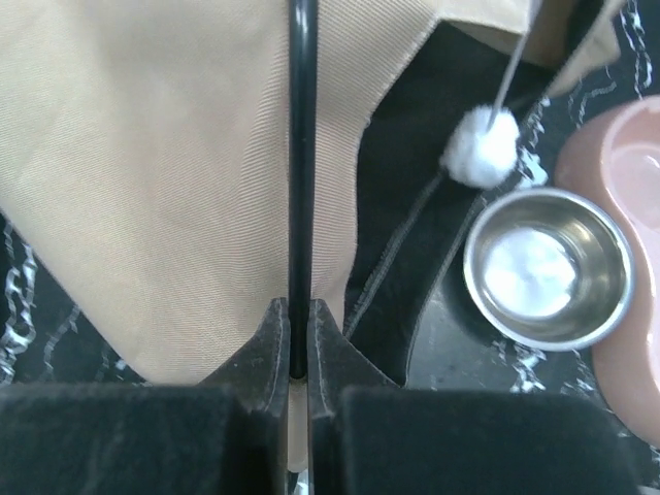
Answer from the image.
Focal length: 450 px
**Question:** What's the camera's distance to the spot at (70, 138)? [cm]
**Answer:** The spot at (70, 138) sits about 17.6 cm away.

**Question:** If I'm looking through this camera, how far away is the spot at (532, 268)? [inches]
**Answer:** Roughly 15.8 in.

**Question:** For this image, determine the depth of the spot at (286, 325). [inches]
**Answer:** Somewhere near 4.6 in.

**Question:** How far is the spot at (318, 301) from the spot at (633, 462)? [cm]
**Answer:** Looks like 38.5 cm.

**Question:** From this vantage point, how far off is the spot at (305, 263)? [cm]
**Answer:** The spot at (305, 263) sits about 12.1 cm away.

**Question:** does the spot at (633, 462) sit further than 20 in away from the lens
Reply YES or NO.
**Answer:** NO.

